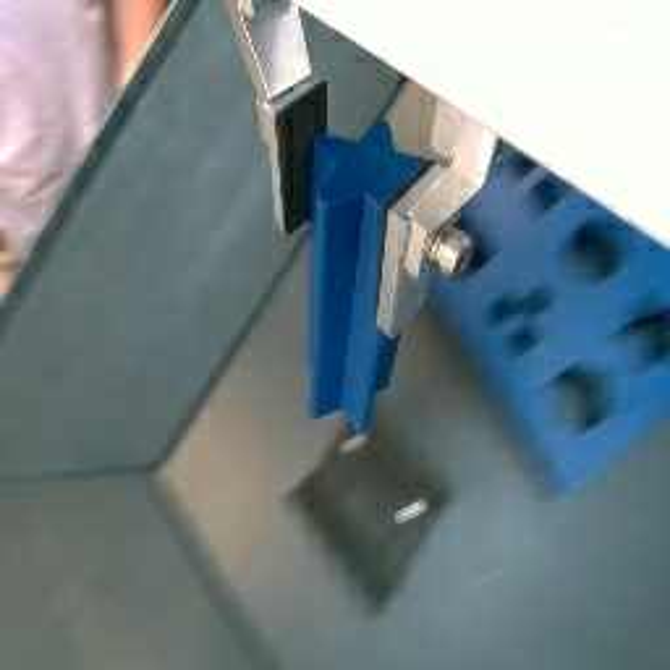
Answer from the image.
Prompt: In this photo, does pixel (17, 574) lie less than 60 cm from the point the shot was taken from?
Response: Yes

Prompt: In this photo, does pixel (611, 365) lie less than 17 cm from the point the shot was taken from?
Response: No

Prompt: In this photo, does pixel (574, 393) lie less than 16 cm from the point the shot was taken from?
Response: No

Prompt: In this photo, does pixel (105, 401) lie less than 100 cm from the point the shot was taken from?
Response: Yes

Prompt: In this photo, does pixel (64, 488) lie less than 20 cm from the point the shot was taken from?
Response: No

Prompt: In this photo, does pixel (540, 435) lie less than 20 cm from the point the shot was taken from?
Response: No

